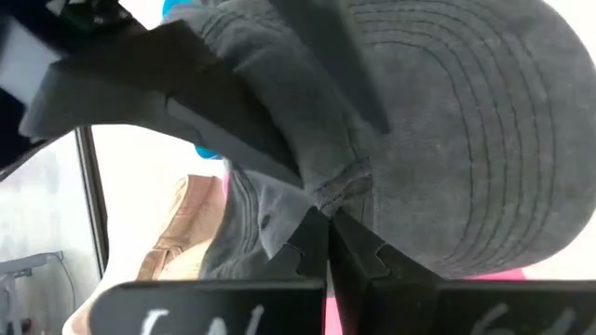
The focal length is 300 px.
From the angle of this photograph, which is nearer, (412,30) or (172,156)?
(412,30)

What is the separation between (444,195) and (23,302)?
3781 mm

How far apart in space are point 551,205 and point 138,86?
14.1 cm

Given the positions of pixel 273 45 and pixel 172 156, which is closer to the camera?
pixel 273 45

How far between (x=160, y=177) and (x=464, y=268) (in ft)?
1.30

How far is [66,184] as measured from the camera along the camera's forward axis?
240.6 centimetres

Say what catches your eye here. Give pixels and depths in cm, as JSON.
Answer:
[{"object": "stitched brim", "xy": [475, 140], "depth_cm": 10.5}]

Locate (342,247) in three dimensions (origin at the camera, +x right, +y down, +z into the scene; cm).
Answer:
(1.1, 2.0, 7.8)

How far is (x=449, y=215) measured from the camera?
10.8 centimetres

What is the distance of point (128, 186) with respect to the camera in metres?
0.45

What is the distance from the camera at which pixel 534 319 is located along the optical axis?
3.6 cm

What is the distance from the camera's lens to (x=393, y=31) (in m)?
0.10

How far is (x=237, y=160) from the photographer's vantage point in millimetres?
92

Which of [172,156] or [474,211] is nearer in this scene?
[474,211]

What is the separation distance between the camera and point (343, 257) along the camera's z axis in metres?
0.08

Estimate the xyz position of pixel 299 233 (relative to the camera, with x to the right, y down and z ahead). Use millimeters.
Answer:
(0, 17, 82)

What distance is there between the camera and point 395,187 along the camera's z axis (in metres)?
0.11

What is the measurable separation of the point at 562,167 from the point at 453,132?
4.1 centimetres
